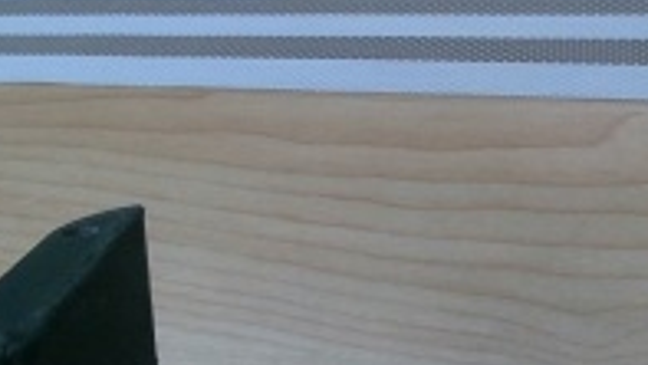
**In this photo, does the spot at [468, 307] lie less than 0.3m from the point the shot was taken from? Write 1 for yes and 0 for no.**
1

**distance camera the spot at [511, 77]
In metres, please. Leave out the unit.**
0.220

**Between the spot at [1, 330] and the spot at [504, 149], which is further from where the shot was taken?**
spot at [504, 149]

**depth from camera for the spot at [300, 277]
In metres, please. Leave out the unit.**
0.192

